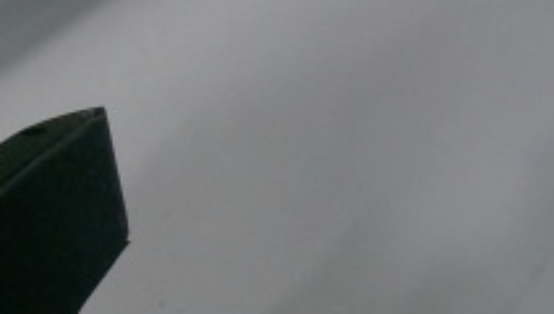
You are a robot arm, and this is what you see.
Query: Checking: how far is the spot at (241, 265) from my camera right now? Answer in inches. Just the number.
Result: 5.7
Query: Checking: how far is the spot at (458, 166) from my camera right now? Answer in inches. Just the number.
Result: 5.7
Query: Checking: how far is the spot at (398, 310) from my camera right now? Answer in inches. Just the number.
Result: 5.1
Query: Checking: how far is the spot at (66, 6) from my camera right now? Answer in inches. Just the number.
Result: 8.2
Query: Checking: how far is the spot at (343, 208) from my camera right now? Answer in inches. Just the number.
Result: 5.7
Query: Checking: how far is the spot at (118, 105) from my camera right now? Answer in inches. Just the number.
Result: 7.1
